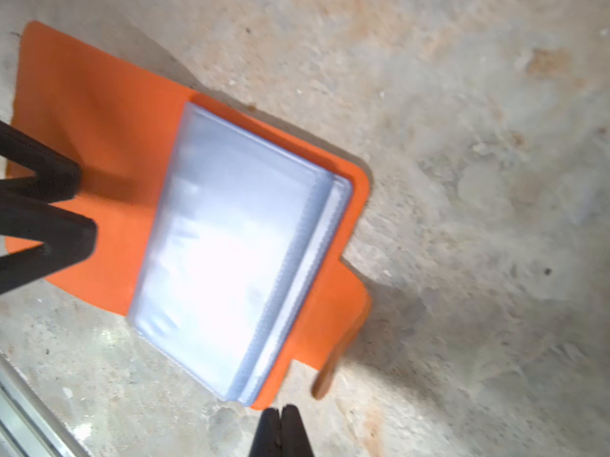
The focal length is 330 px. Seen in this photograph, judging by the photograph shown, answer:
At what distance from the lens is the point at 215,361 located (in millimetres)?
130

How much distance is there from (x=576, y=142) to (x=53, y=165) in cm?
17.2

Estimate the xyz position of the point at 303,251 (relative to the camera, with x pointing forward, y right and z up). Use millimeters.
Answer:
(114, -1, -8)

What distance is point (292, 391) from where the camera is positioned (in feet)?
0.43

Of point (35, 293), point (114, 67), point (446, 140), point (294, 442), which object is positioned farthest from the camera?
point (35, 293)

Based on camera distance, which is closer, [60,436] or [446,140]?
[446,140]

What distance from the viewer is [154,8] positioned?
13.2 cm

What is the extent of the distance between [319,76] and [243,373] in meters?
0.11

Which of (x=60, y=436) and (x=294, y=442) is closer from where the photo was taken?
(x=294, y=442)

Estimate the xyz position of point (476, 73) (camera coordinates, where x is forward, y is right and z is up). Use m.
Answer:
(0.100, 0.048, 0.041)

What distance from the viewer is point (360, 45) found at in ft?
0.36

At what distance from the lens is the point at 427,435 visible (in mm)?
118

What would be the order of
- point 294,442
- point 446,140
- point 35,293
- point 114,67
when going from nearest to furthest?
point 294,442 < point 446,140 < point 114,67 < point 35,293

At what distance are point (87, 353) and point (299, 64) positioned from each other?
180 mm

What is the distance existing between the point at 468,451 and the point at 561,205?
0.08m

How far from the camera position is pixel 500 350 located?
107 millimetres

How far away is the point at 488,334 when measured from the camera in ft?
0.35

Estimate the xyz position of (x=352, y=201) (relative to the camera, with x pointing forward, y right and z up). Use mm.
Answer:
(114, 15, 8)

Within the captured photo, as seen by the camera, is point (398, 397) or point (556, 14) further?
point (398, 397)

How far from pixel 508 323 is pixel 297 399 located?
0.08 meters

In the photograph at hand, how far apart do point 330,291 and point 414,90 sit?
6.7 cm

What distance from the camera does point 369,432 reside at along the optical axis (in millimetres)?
124

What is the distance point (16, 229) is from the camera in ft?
0.30
